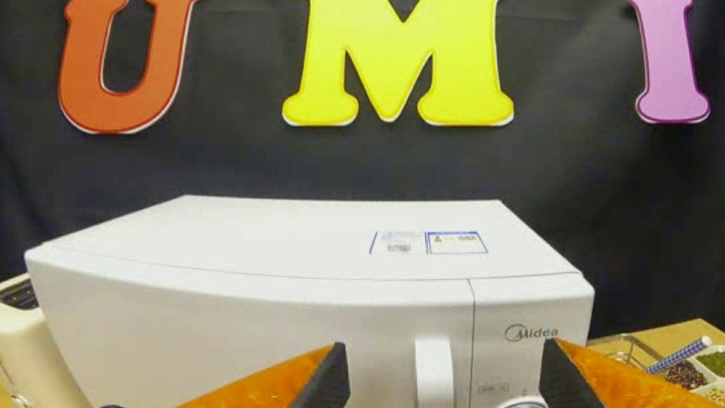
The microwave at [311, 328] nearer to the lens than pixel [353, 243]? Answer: Yep
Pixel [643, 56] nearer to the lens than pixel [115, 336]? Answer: Nope
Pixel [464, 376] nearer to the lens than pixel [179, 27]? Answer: Yep
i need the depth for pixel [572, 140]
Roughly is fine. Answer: 60 centimetres
